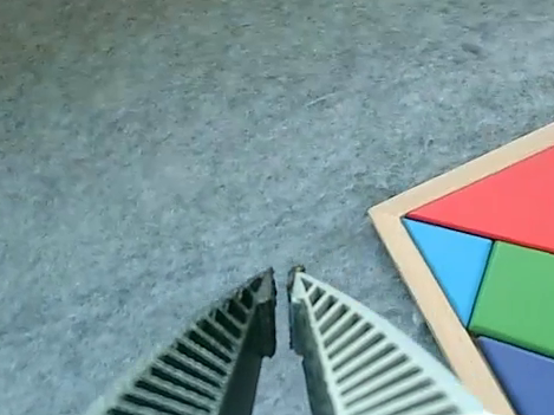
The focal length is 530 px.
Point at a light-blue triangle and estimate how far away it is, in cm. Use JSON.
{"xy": [457, 255], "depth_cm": 19.1}
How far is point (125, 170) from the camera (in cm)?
27.3
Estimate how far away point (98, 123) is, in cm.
29.8
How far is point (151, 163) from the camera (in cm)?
27.0
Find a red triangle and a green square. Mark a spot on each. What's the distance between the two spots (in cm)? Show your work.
Red triangle: pixel (548, 202), depth ≈ 19.4 cm
Green square: pixel (535, 305), depth ≈ 17.6 cm
Offset across the image ≈ 3.6 cm
Depth offset = 19.4 - 17.6 = 1.8 cm
Straight-line distance = √(offset across the image² + depth offset²) = √(3.6² + 1.8²) = 4.0 cm
